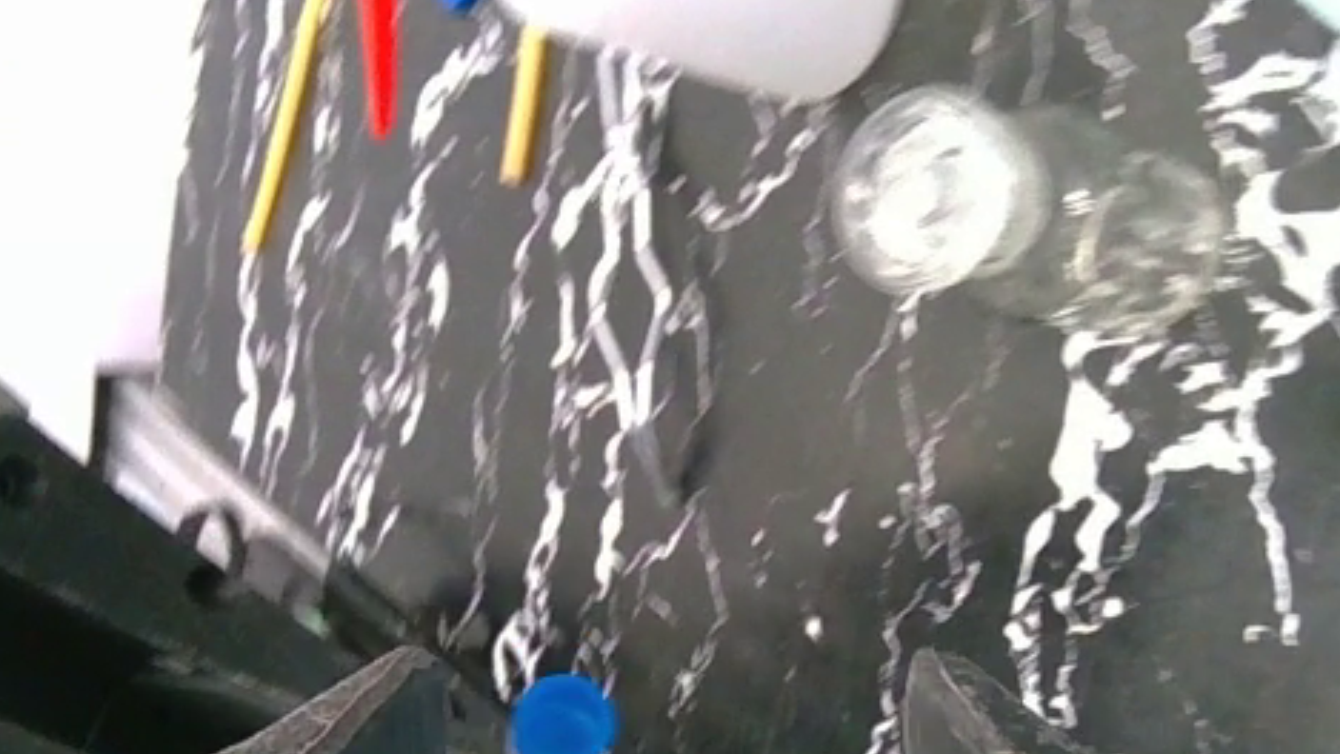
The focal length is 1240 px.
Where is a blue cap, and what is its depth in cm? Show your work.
Position in the image: (564, 718)
Edges: (512, 731), (615, 731)
Size in pixels = 615 − 512 = 103 px
Real size ≈ 1.3 cm
Distance = focal length × real size ÷ size in pixels = 1240 × 1.3 ÷ 103 = 15.7 cm
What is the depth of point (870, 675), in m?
0.362
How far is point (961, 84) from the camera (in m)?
0.328
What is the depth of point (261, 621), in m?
0.203
